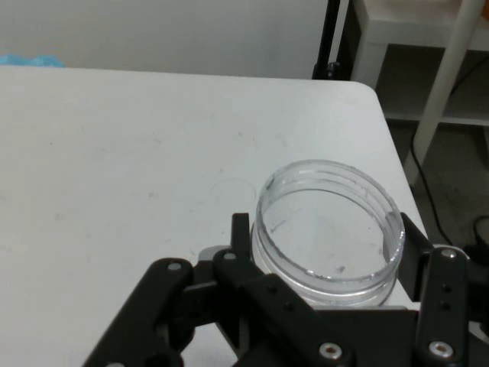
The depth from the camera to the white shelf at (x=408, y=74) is 125.7 cm.
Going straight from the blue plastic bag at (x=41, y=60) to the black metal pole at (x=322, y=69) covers 45.0 cm.
